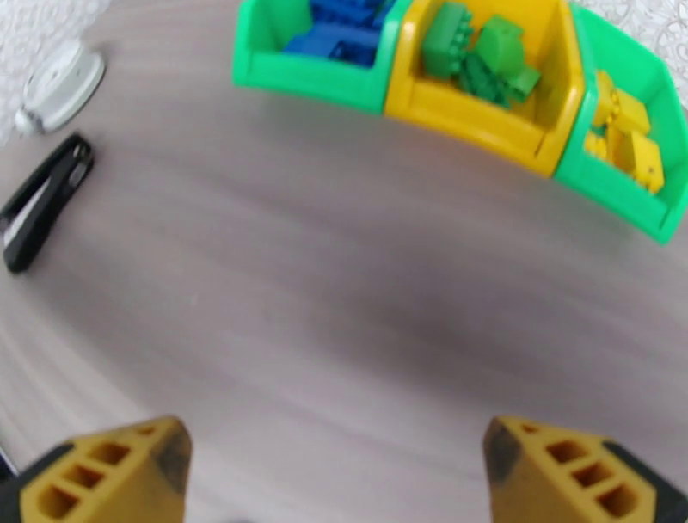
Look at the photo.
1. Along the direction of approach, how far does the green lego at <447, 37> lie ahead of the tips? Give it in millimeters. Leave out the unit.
195
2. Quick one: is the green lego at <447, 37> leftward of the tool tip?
No
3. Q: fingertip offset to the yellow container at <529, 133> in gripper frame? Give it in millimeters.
right: 117, up: 69 and forward: 152
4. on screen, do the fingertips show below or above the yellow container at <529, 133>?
Below
